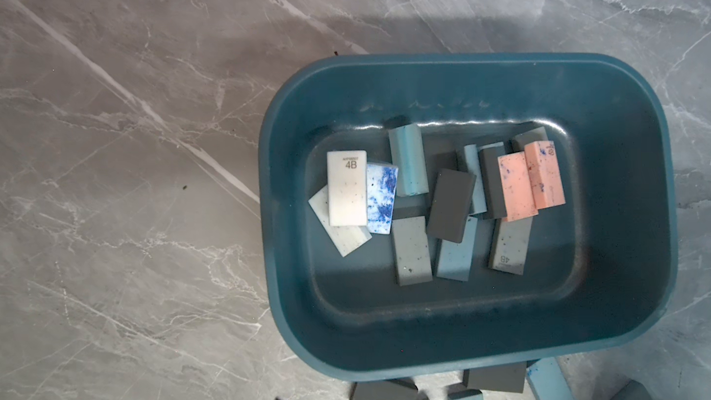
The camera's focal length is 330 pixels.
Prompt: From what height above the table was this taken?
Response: around 0.243 m

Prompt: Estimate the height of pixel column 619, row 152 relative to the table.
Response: around 0.038 m

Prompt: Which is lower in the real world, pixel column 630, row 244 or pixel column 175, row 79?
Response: pixel column 175, row 79

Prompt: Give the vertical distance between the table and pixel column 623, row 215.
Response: around 0.037 m

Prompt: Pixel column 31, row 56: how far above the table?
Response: around 0.000 m

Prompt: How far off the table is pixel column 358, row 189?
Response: around 0.037 m

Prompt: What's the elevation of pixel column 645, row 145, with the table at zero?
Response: around 0.057 m

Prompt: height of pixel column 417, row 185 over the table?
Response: around 0.022 m

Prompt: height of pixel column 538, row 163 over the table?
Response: around 0.032 m

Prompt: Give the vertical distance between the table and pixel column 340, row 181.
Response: around 0.036 m

